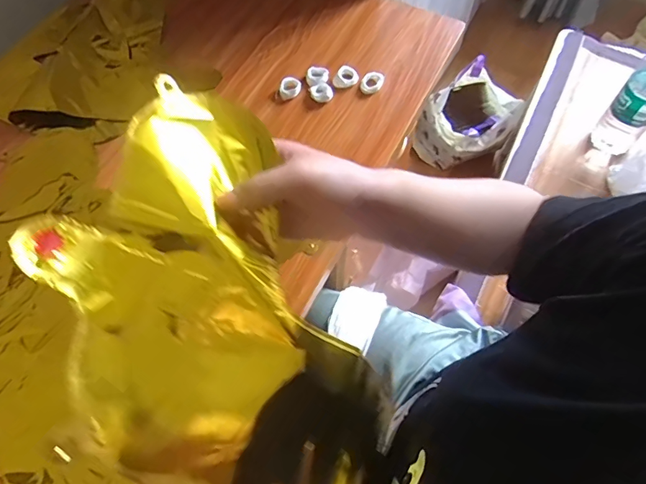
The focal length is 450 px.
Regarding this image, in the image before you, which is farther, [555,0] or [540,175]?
[555,0]

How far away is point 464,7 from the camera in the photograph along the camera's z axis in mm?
1361

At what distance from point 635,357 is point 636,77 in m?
0.865

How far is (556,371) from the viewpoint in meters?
0.269

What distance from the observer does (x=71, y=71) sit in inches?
23.67

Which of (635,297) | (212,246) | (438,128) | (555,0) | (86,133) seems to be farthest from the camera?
(555,0)

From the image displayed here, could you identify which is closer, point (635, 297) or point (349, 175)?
point (635, 297)

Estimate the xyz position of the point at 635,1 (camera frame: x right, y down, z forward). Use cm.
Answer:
(119.6, -92.1, 169.1)

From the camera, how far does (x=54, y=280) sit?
0.811 feet

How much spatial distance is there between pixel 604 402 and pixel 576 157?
2.920 ft

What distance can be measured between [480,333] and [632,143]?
0.601 m

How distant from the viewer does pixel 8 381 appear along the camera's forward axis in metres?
0.434

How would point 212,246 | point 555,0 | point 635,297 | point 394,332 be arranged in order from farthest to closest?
1. point 555,0
2. point 394,332
3. point 212,246
4. point 635,297

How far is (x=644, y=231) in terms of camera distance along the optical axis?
0.273 meters

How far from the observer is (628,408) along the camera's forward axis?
0.217 meters

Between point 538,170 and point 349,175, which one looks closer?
point 349,175

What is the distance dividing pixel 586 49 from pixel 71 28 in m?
1.067

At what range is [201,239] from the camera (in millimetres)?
299

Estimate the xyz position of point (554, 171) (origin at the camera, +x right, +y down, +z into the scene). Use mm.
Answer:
(495, -150, 947)

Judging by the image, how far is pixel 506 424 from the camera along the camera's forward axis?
0.277 meters

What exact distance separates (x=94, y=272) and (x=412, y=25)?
0.582 m

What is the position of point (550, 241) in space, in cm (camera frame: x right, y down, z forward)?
(19.1, -0.1, 37.2)

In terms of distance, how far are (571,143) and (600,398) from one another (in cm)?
111.6
